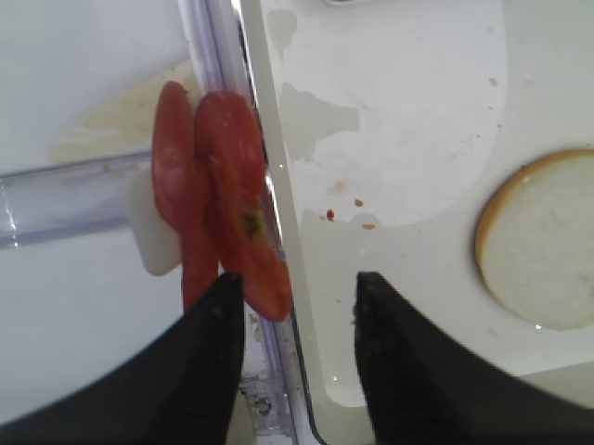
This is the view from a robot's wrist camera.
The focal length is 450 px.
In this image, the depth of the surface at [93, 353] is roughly 240 millimetres.
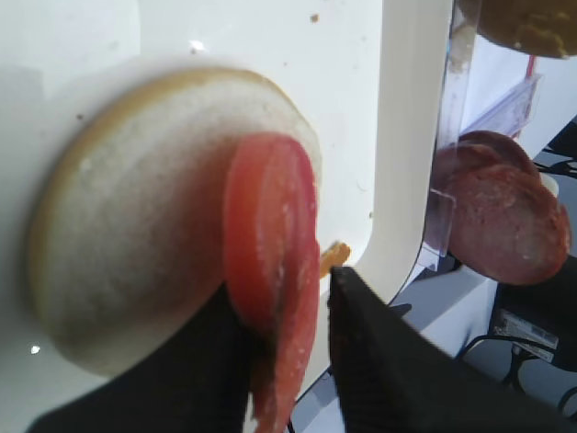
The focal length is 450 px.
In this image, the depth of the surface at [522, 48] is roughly 172 millimetres.
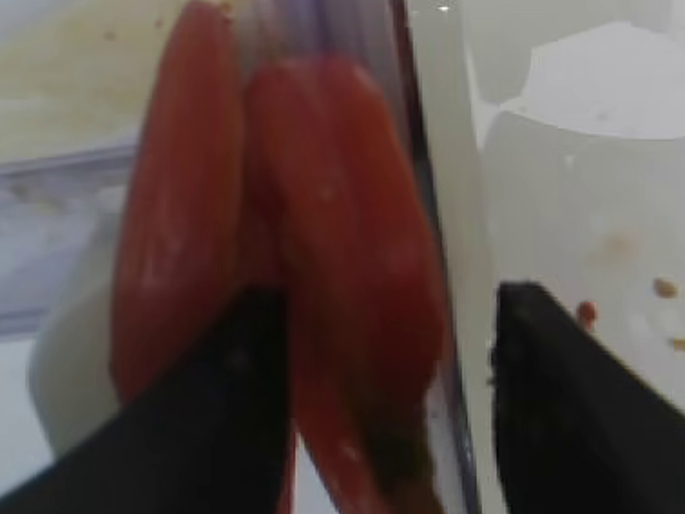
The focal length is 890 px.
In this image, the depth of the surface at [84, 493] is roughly 73 millimetres.
